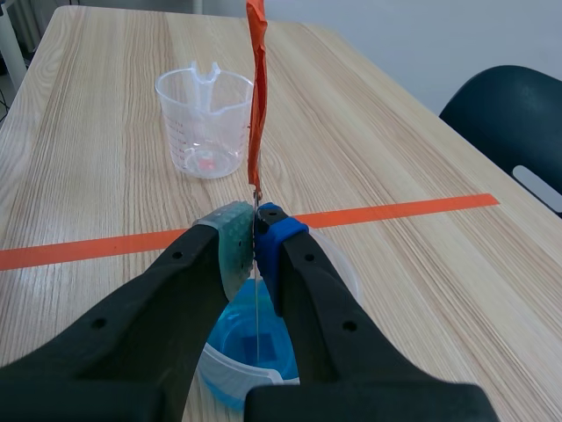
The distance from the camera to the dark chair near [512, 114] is 59 cm.
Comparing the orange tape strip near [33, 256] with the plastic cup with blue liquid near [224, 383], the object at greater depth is the orange tape strip.
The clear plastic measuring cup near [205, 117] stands 8 cm high.
